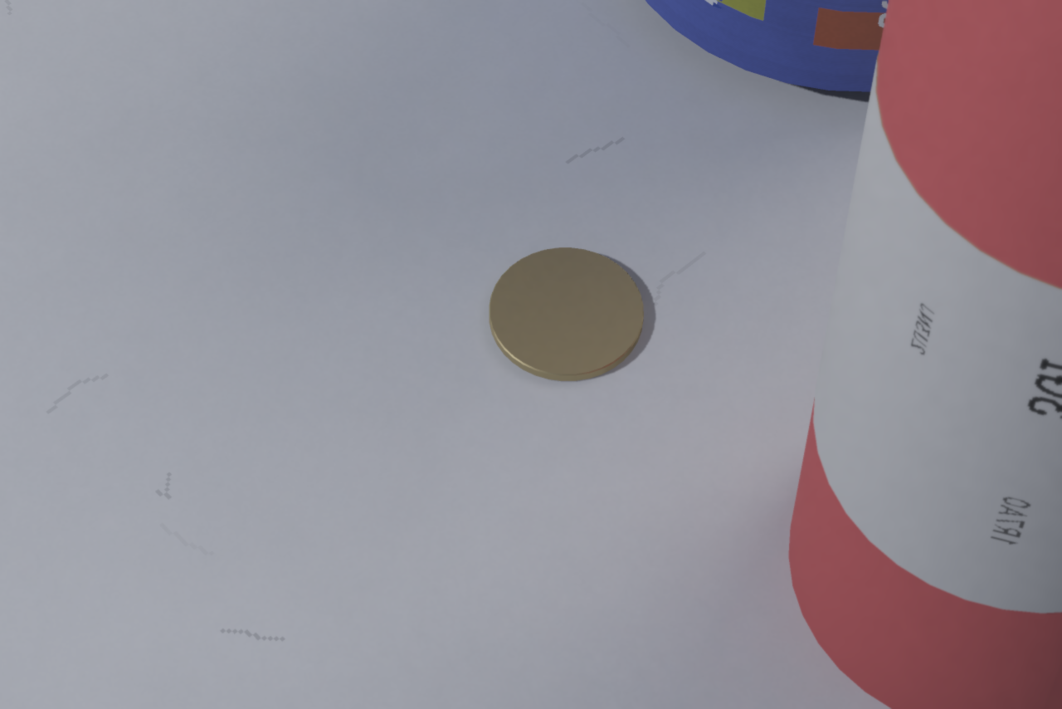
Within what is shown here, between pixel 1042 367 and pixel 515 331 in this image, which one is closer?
pixel 1042 367

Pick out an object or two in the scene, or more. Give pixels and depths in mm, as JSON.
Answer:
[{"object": "coin", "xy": [566, 314], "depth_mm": 439}]

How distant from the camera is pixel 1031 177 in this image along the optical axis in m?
0.293

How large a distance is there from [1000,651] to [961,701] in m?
0.017

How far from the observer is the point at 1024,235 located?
301 mm

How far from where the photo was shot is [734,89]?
468mm

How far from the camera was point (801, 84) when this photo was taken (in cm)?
46.0

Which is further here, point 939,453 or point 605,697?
point 605,697

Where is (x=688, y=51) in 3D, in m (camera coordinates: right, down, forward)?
(0.028, -0.053, 0.472)

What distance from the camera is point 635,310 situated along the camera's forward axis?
0.440 meters

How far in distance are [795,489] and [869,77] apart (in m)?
0.078

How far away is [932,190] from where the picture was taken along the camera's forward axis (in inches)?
12.18

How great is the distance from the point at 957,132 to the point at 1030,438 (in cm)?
5.1

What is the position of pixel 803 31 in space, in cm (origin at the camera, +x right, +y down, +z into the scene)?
(4.6, -5.4, 44.9)

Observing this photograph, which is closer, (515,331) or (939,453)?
(939,453)

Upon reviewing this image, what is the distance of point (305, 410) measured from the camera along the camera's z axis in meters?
0.431

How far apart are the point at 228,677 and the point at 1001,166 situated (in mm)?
162

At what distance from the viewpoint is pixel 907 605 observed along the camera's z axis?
378mm
